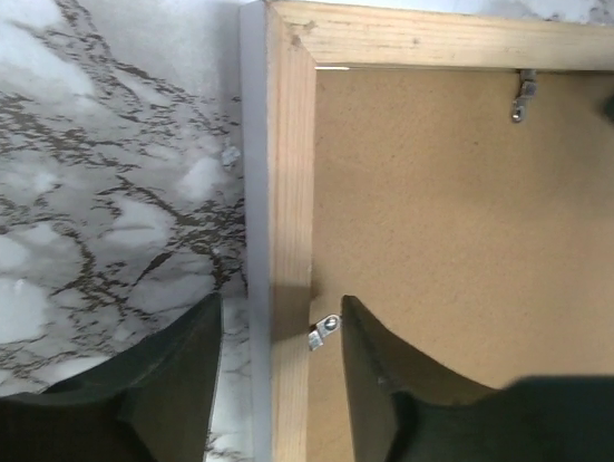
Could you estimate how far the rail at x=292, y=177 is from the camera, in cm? Approximately 12.7 cm
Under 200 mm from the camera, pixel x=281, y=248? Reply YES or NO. YES
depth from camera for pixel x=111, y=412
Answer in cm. Approximately 6.1 cm
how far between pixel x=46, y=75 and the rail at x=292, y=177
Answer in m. Approximately 0.068 m
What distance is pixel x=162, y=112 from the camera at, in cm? Approximately 12.5 cm
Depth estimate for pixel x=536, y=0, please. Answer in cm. Approximately 17.3 cm
